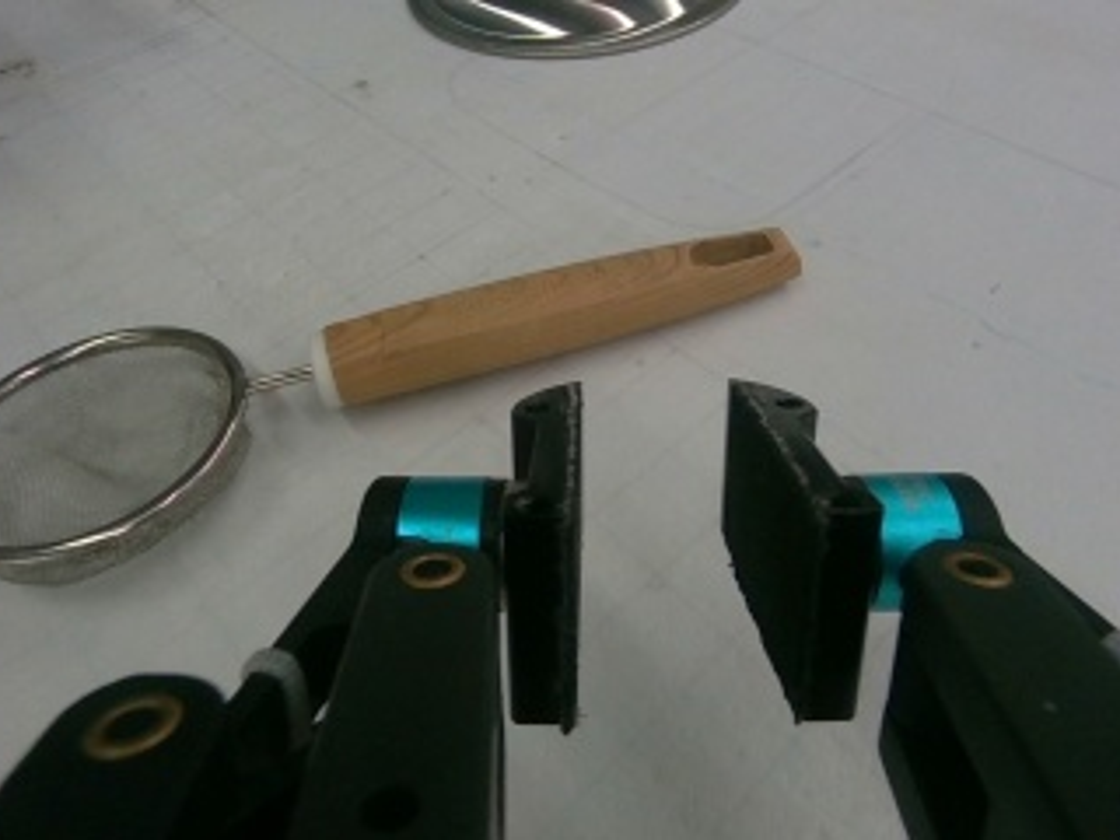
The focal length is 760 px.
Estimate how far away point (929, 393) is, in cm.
17.5
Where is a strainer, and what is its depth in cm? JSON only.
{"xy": [89, 449], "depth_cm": 18.6}
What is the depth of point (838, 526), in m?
0.071
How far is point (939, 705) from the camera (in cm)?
6.4
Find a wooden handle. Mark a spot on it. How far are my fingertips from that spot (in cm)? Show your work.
Where the fingertips would meet: at (636, 463), depth ≈ 11.2 cm
Wooden handle: at (488, 327), depth ≈ 17.6 cm
Forward = object depth - fingertip depth = 17.6 - 11.2 = 6.4 cm
Right of the fingertips ≈ -2.9 cm
Down from the fingertips ≈ -2.8 cm
Total distance = sqrt(forward^2 + right^2 + down^2) = sqrt(6.4^2 + (-2.9)^2 + (-2.8)^2) = 7.6 cm
